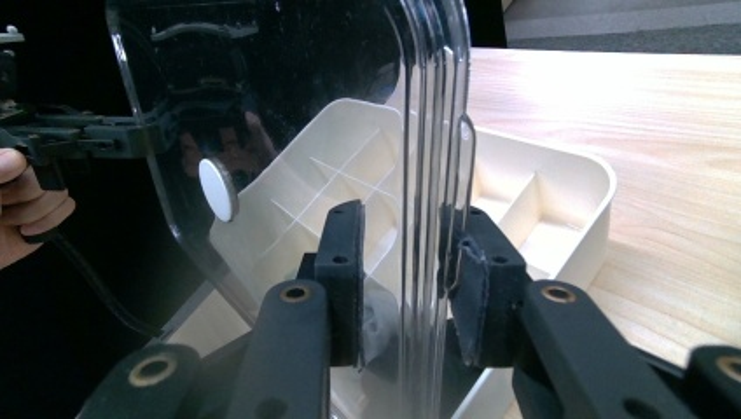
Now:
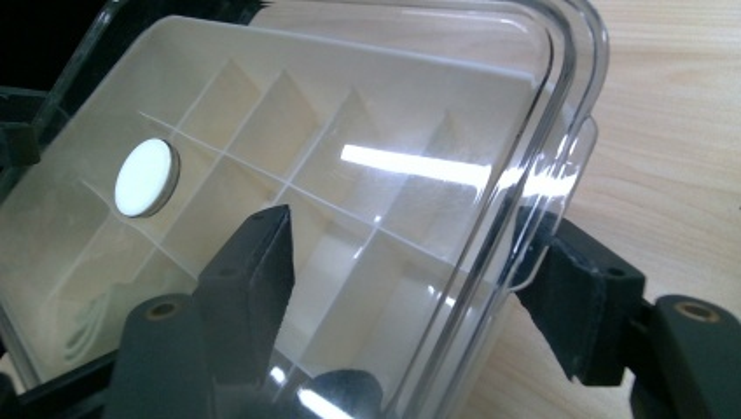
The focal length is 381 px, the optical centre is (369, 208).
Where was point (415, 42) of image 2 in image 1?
[512, 125]
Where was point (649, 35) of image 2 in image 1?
[696, 132]
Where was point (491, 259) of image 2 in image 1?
moved
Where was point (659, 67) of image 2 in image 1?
[702, 155]
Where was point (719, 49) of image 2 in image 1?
out of view
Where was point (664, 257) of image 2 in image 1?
[693, 286]
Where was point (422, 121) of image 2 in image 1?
[516, 179]
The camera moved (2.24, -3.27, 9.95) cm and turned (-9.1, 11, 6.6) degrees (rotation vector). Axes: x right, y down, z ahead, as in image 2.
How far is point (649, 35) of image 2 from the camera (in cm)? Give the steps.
In image 1: (696, 132)
Lens distortion: small
Corrected for the turn = (696, 132) rotated by (9.1, -11, -6.6) degrees = (585, 50)
Shift in x = 585 - 649 = -64 px
Pixels from centre = 585 - 369 = 216 px
Depth = (focal length · move right - pixels from centre · move ahead) / shift = (381 · 2.24 - 216 · 9.95) / (-64) = (853.44 - 2149.2) / (-64) = -1295.76 / (-64) = 20.2 cm
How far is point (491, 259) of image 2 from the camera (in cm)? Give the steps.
In image 1: it moved, so can't triangulate
Depth by eye ≈ 8.9 cm
